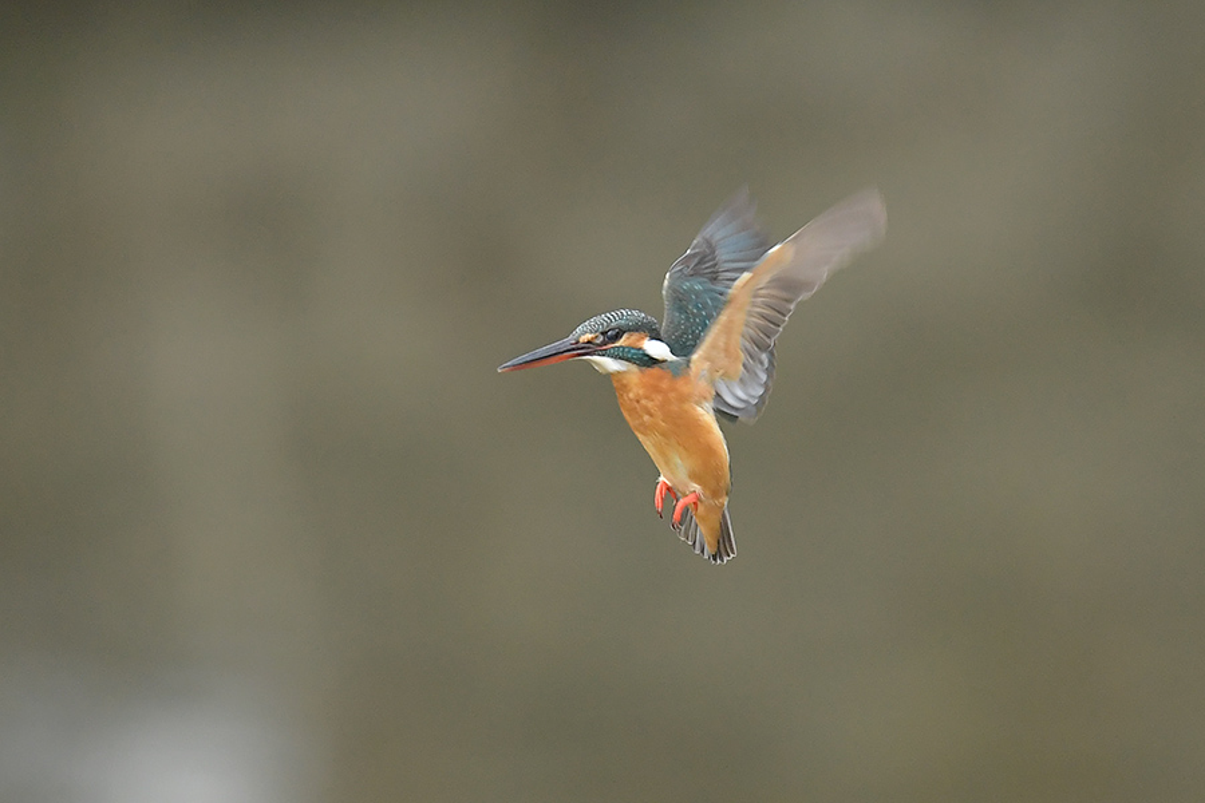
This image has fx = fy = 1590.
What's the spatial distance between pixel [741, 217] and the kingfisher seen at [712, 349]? Roughly 108 mm.
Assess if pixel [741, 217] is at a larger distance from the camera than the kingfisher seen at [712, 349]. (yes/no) Yes.
